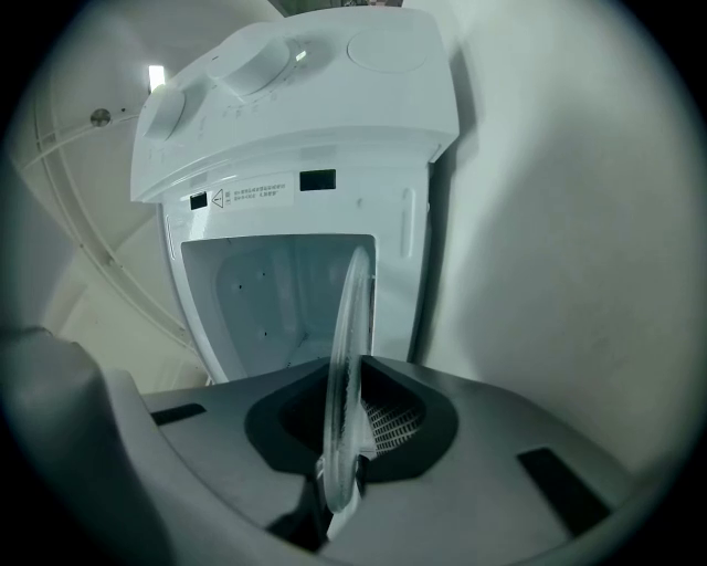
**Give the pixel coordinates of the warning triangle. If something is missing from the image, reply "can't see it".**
(x=218, y=200)

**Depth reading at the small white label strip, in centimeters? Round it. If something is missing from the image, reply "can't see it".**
9 cm

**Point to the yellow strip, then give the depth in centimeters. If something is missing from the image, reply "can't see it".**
can't see it

